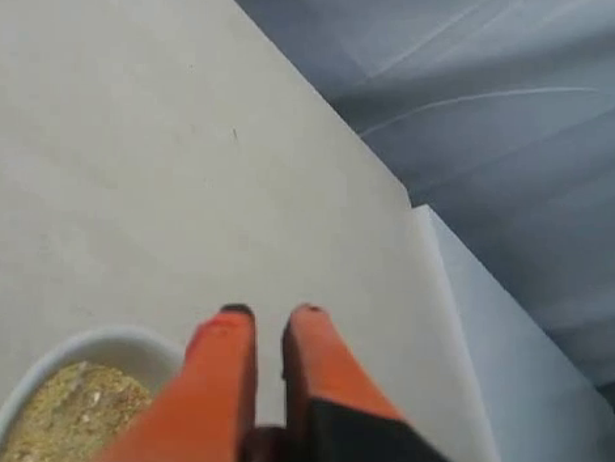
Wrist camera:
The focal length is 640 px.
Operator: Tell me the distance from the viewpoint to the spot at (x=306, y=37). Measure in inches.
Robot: 29.9 inches
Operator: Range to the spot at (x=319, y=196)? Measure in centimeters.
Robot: 57.7 centimeters
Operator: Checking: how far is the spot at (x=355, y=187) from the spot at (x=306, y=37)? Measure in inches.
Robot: 8.2 inches
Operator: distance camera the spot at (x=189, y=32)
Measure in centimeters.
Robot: 46.8 centimeters
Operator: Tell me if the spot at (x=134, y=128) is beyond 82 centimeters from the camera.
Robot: no
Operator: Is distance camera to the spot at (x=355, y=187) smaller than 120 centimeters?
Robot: yes
